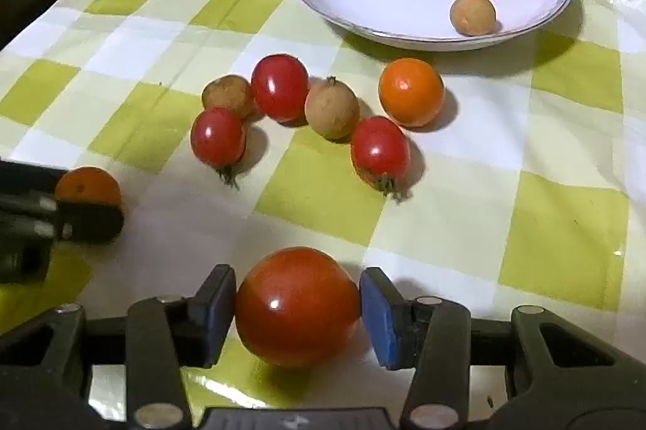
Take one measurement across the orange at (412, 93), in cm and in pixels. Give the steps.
True span: about 3.2 cm
Edges: (378, 85), (443, 101)
Span in the image = sqrt((443 - 378)^2 + (101 - 85)^2) = 67 px
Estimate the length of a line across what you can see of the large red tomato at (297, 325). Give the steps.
True span: about 3.5 cm
Edges: (297, 247), (297, 368)
Span in the image = 368 - 247 = 121 px
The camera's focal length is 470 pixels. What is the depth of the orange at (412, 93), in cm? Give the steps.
Distance from the camera = focal length * true span / span in the image = 470 * 3.2 / 67 = 22.4 cm
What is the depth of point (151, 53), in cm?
29.7
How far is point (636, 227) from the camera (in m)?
0.170
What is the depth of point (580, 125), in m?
0.209
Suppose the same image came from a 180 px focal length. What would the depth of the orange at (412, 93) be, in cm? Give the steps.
Distance from the camera = focal length * true span / span in the image = 180 * 3.2 / 67 = 8.6 cm
